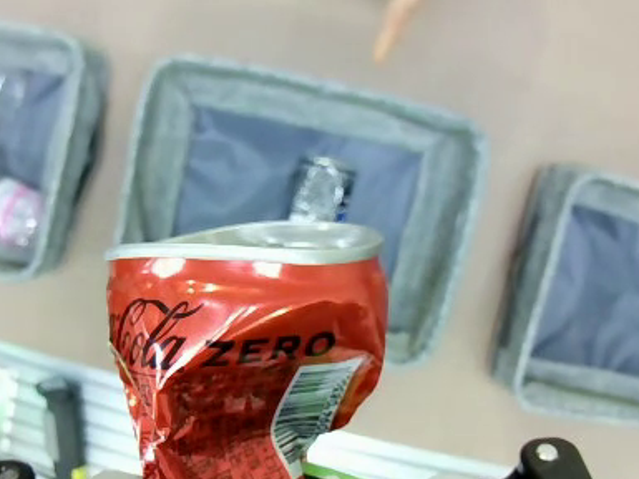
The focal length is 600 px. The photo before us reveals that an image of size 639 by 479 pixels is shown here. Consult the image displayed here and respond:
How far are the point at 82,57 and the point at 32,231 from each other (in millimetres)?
161

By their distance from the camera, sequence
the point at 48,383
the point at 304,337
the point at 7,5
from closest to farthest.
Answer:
1. the point at 304,337
2. the point at 7,5
3. the point at 48,383

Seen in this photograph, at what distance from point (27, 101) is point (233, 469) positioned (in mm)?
536

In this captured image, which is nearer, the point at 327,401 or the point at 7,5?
the point at 327,401

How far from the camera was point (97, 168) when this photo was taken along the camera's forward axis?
0.552 metres

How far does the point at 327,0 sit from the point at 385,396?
38.9cm

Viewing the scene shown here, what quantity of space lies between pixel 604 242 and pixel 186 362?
1.912 feet

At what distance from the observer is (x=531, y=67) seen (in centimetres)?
56.3

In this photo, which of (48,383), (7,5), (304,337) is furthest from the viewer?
(48,383)

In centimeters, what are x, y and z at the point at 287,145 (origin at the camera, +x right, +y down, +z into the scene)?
(-2.8, -8.7, 55.4)

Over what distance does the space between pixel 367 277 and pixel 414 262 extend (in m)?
0.473

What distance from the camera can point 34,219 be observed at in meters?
0.498

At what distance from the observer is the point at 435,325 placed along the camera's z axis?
515 mm

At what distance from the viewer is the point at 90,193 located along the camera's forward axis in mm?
555

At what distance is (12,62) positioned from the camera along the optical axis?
0.526 m

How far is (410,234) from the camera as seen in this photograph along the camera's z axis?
57.0 centimetres

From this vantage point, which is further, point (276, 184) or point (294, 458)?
point (276, 184)

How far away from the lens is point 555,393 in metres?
0.563

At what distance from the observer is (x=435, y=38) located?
55.4 centimetres

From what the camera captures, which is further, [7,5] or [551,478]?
[7,5]

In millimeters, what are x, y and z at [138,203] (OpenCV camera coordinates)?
(-156, -32, 512)

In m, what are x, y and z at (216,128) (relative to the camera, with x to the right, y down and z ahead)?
(-0.093, -0.102, 0.547)

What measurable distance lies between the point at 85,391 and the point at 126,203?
0.378 meters
